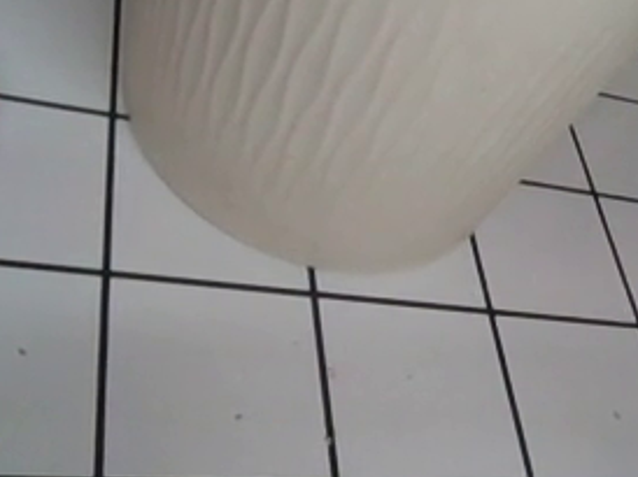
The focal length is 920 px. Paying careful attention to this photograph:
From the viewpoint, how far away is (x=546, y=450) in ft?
1.457

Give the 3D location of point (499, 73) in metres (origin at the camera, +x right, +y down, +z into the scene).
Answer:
(0.070, -0.064, 0.352)

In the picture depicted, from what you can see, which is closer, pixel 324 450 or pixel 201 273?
pixel 324 450

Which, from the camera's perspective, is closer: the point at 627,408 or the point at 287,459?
the point at 287,459

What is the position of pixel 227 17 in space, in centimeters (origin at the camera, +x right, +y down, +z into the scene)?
(-3.6, -8.8, 37.2)

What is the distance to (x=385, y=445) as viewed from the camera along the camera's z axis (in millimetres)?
418

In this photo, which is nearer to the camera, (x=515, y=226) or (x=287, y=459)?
(x=287, y=459)

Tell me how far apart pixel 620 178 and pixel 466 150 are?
0.810ft

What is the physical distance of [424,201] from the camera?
0.425m

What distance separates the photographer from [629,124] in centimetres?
63.8

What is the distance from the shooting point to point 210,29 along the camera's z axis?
1.254ft

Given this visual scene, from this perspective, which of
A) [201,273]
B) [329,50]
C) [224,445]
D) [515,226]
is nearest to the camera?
[329,50]

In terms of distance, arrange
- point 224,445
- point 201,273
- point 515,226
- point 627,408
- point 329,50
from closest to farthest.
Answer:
1. point 329,50
2. point 224,445
3. point 201,273
4. point 627,408
5. point 515,226

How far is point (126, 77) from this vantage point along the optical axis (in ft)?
1.579

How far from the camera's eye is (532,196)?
557 mm

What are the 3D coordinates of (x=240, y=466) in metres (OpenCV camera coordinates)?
(-0.032, 0.096, 0.389)

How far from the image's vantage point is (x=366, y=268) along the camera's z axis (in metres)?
0.471

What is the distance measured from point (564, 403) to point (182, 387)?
0.196 metres

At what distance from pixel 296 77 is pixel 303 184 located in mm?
61

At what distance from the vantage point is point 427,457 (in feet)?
1.378

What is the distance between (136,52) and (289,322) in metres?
0.152

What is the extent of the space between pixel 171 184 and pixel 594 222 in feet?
0.861

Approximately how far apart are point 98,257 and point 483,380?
0.195 meters
